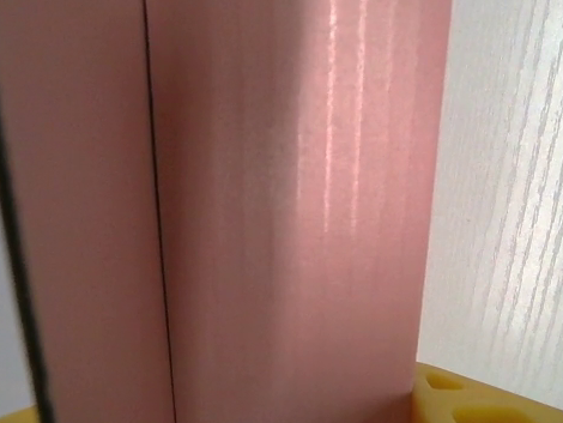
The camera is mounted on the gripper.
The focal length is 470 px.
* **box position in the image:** (294,222)
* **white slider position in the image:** No white slider in this image.
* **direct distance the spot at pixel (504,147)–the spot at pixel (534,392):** 9.6 centimeters.
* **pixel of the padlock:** Not found.
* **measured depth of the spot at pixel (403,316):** 6.7 centimeters.
